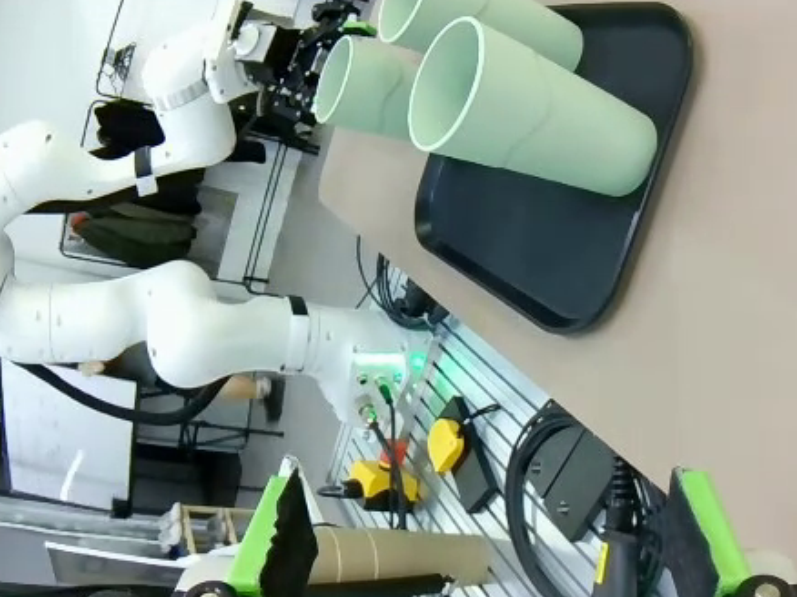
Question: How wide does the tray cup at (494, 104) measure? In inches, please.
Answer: Approximately 2.8 inches.

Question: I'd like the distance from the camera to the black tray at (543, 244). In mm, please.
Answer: 524 millimetres from the camera.

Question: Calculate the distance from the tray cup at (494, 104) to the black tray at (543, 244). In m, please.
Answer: That's roughly 0.190 metres.

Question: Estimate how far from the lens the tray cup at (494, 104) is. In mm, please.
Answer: Estimated at 351 millimetres.

